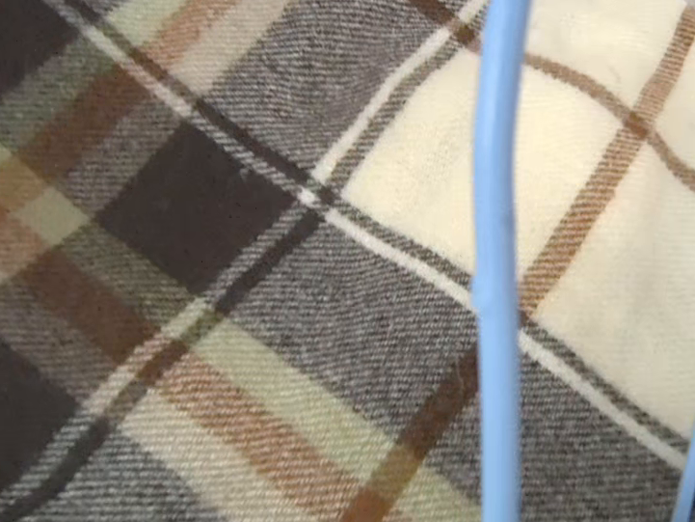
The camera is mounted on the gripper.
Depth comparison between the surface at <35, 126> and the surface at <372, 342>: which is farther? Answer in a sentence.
Given the surface at <35, 126> and the surface at <372, 342>, the farther one from the lens is the surface at <35, 126>.
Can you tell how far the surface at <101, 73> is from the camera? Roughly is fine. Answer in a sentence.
Measured from the camera, the surface at <101, 73> is 24 centimetres away.
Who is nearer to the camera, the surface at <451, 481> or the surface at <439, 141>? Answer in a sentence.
The nearer to the camera, of the surface at <451, 481> and the surface at <439, 141>, is the surface at <451, 481>.
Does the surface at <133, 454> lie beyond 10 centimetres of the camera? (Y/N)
Y
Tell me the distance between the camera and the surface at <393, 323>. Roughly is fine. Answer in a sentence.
Looking through the camera, the surface at <393, 323> is about 20 centimetres away.
